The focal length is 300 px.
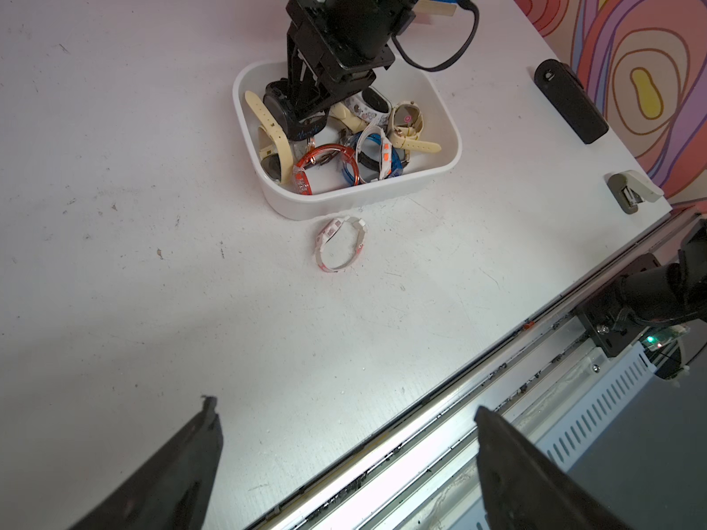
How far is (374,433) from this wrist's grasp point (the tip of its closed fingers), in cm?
22.2

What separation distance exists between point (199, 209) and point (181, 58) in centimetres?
19.7

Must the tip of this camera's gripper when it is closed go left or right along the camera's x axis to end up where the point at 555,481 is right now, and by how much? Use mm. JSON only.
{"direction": "right", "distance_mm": 47}

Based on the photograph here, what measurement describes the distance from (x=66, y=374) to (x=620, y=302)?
2.021 ft

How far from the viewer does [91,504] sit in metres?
0.214

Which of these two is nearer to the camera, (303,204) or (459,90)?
(303,204)

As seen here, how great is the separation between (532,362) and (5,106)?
24.35 inches

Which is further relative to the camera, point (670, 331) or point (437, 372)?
point (670, 331)

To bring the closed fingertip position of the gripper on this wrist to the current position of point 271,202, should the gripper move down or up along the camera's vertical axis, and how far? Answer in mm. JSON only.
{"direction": "up", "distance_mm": 111}

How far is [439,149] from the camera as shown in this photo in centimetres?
36.8

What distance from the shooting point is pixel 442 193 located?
15.86 inches

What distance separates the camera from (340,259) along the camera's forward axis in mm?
331

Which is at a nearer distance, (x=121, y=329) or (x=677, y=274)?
(x=121, y=329)

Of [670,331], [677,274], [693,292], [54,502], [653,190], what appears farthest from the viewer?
[653,190]

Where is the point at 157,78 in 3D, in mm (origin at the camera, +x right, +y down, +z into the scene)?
(-231, -205, 337)

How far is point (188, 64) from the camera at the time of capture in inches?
13.98

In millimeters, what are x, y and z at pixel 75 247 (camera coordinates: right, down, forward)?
(-252, -14, 260)

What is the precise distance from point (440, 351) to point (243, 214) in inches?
10.09

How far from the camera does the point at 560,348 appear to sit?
377 millimetres

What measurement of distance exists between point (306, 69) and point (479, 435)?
0.311 m

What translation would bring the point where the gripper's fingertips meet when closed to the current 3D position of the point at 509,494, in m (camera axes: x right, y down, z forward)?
(0.044, 0.007, -0.017)

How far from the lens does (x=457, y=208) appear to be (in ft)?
1.319

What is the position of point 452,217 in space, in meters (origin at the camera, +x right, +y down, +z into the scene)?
(0.130, -0.058, 0.395)

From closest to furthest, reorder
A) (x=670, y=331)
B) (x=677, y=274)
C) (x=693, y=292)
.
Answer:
(x=693, y=292) < (x=677, y=274) < (x=670, y=331)

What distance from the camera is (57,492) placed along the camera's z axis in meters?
0.211

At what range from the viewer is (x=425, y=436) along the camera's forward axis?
29.7cm

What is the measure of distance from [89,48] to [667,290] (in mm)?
720
